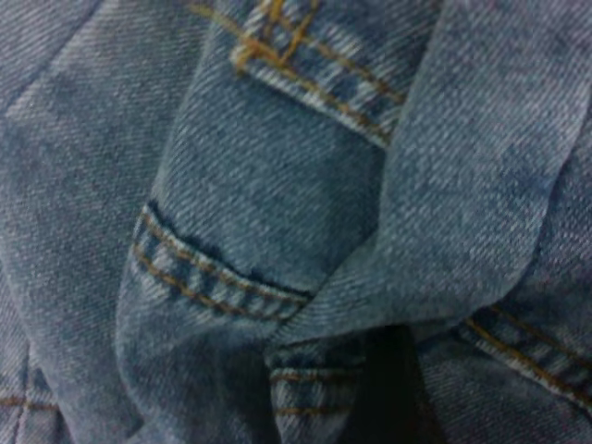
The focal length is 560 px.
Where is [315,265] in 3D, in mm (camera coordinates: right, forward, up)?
(3, 110, -7)

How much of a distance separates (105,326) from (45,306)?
0.01m

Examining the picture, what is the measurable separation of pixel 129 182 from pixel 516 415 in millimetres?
91

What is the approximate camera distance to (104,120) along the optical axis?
0.12 meters

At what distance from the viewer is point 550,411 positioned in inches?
4.36

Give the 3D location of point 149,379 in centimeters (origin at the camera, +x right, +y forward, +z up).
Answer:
(-3.1, 11.4, -3.0)

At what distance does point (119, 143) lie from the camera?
11.7cm

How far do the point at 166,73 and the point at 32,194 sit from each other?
1.47 inches

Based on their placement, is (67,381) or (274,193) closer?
(274,193)

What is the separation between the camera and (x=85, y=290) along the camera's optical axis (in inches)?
4.79

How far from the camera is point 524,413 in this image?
0.11 metres

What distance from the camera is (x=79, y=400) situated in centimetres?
12.7

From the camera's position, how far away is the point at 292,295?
0.362ft

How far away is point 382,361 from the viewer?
0.337 ft

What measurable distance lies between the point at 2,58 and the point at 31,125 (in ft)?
0.05

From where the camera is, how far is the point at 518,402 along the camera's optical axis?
0.11 meters

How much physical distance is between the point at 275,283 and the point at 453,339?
0.04 metres

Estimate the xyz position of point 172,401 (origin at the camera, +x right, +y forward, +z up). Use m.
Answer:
(-0.026, 0.115, -0.035)

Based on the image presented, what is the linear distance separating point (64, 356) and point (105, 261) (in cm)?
2.3
